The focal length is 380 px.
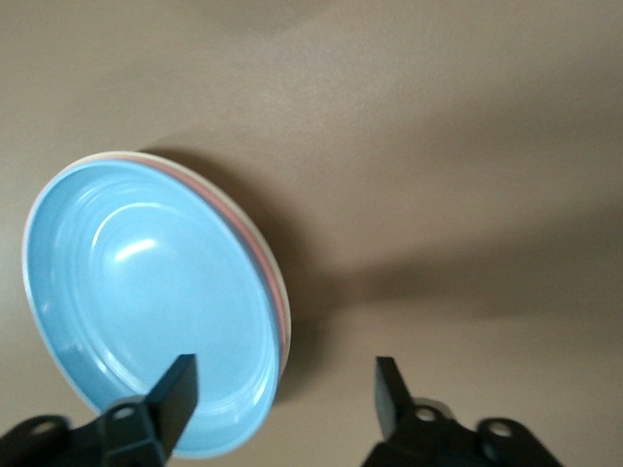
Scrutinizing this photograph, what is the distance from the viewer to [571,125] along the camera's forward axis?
0.170 meters

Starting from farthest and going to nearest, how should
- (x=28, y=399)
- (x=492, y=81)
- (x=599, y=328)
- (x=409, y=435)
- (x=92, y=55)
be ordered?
(x=28, y=399) → (x=92, y=55) → (x=599, y=328) → (x=492, y=81) → (x=409, y=435)

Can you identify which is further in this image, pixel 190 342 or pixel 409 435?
pixel 190 342

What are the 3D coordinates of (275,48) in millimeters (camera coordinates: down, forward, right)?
(-97, 195, -20)

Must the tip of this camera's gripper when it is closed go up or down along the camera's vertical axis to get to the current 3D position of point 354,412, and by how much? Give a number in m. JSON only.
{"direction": "down", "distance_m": 0.063}

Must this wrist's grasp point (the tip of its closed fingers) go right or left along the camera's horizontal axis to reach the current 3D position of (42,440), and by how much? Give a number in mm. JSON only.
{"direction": "left", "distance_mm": 60}

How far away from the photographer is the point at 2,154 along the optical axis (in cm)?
27.2

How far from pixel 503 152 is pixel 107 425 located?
19.3 centimetres

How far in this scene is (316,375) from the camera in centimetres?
25.8

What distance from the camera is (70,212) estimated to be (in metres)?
0.239

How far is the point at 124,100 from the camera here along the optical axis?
0.230 m

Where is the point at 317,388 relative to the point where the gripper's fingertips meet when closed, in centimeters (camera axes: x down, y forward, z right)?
(4.7, 9.7, 1.4)

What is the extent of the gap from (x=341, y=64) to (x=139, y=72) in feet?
0.399

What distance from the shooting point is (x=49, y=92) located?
0.799 ft

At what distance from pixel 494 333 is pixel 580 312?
4.4 centimetres

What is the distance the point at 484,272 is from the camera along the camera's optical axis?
20.3cm

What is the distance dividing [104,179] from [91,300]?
0.097m

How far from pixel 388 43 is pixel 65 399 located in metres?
0.402

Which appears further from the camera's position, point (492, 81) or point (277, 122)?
point (277, 122)

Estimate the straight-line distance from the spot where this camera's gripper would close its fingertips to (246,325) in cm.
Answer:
8.0

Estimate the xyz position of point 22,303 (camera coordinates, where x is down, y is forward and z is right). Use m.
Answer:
(0.059, 0.321, -0.251)

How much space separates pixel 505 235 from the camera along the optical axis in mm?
194

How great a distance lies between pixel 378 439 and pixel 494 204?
0.587ft

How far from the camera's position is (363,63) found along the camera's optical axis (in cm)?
18.6

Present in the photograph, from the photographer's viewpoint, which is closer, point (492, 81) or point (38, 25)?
point (492, 81)

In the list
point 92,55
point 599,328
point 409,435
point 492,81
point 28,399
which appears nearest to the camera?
point 409,435

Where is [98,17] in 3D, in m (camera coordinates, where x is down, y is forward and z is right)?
(-0.127, 0.217, -0.125)
